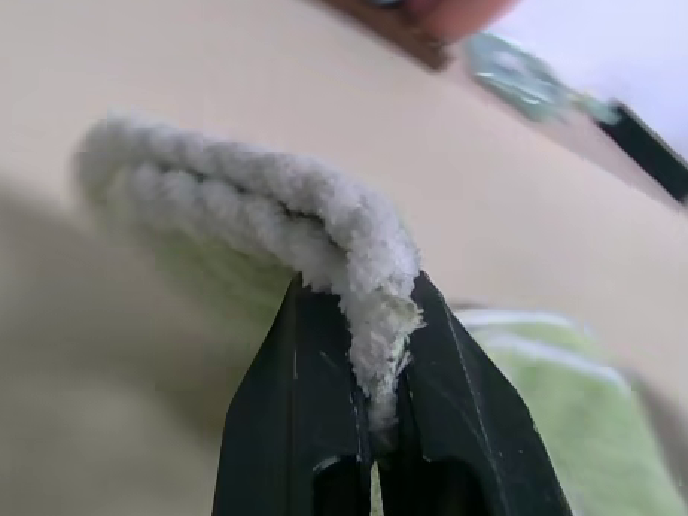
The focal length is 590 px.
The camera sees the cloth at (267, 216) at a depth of 7.7 centimeters.
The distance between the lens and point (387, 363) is 6.6 centimeters.
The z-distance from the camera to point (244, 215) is 7.7 centimeters.
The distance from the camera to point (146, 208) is 8.4 centimeters.
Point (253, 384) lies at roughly 6.4 centimeters from the camera.
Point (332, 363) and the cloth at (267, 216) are 2.2 centimeters apart.
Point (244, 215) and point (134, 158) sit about 2.8 centimeters from each other.
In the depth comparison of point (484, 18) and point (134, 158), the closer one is point (134, 158).
